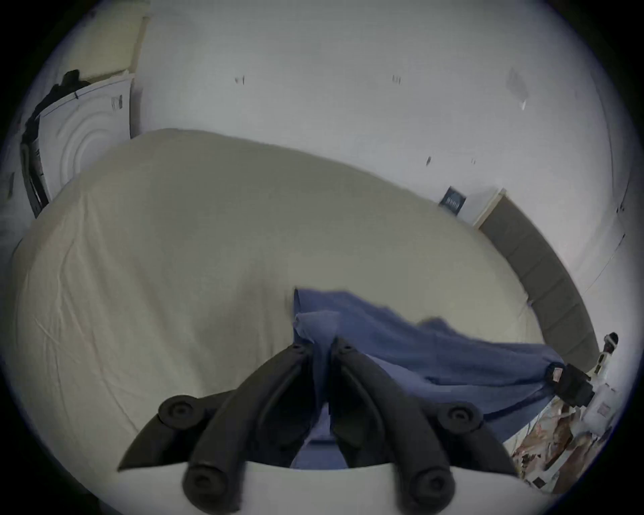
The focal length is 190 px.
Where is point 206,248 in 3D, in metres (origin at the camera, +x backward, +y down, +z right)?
(-0.246, -0.014, -0.170)

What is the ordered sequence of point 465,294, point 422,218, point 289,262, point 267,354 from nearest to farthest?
1. point 267,354
2. point 289,262
3. point 465,294
4. point 422,218

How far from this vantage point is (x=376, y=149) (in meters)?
0.69

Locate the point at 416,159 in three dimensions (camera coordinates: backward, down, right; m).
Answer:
(-0.705, -0.440, 0.414)

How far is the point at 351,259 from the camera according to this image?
1.083ft

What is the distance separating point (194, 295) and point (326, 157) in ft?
2.31

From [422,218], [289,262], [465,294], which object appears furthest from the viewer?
[422,218]

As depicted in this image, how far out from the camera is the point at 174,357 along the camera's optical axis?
0.469 feet

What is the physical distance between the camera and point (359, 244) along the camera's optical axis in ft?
1.20

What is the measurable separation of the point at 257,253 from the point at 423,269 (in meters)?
0.34

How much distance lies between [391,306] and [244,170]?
461 mm

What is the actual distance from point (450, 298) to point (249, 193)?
0.49 meters

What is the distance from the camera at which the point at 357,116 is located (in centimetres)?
59.9

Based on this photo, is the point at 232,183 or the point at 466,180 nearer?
the point at 232,183

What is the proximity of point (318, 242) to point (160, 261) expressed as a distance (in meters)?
0.26

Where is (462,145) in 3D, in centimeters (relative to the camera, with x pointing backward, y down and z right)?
(-62.6, -53.0, 65.5)

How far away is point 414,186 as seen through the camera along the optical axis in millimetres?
794

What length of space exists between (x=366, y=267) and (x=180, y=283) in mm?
290

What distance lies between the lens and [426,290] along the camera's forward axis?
0.34m

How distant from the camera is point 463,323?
31.9 centimetres

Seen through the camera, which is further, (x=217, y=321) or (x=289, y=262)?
(x=289, y=262)

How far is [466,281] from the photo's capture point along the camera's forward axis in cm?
42.9

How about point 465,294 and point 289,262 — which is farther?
point 465,294
